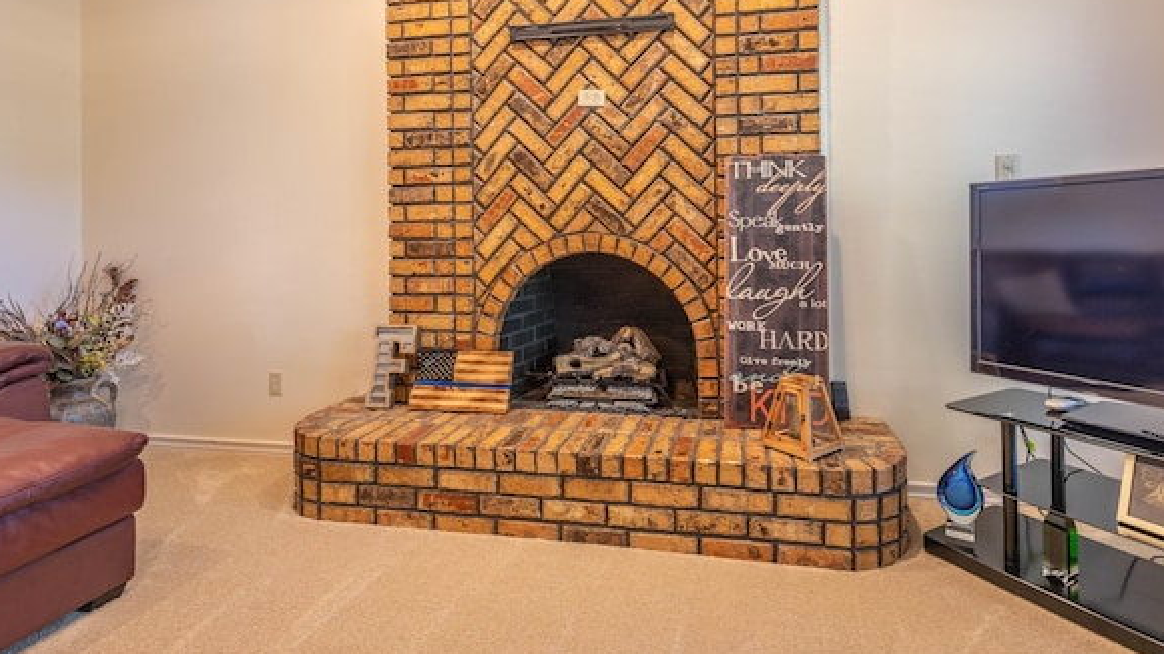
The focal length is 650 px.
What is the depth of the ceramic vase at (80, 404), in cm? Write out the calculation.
Opposite edges: (50, 401), (117, 401)
Physical size ≈ 31.3 cm
Apparent size = 117 - 50 = 67 px
Depth = focal length · physical size / apparent size = 650 · 31.3 / 67 = 303.7 cm
